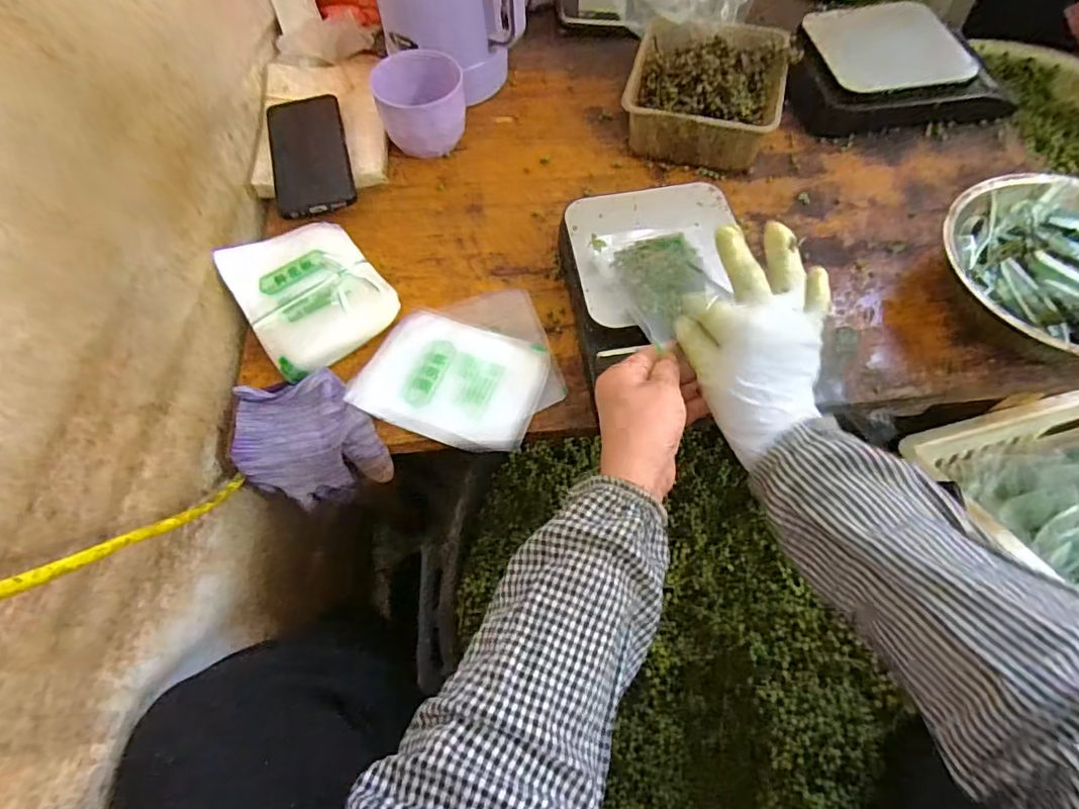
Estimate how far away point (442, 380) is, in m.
0.466
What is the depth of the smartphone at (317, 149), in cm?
58.0
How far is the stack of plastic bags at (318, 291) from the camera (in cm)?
49.8
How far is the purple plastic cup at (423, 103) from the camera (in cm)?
59.0
